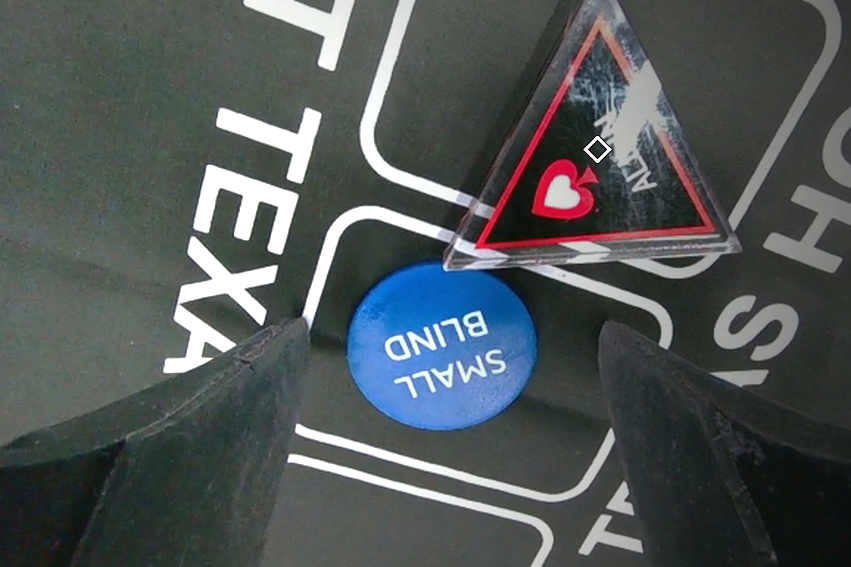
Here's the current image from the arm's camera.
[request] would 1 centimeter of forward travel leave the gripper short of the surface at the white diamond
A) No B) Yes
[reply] B
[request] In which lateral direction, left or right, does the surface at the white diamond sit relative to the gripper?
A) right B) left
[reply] A
